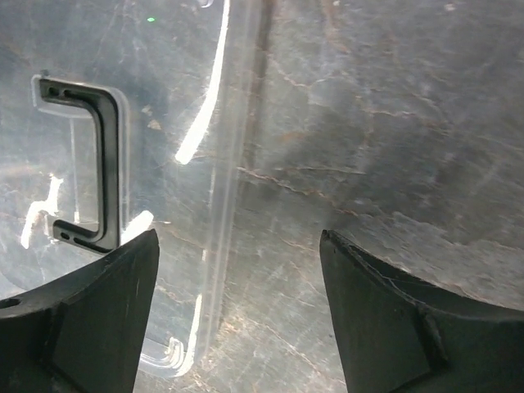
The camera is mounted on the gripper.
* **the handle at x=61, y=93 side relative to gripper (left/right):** left
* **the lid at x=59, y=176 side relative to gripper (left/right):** left
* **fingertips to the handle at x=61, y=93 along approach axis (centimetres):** 5.5
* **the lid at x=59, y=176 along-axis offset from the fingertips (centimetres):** 5.1
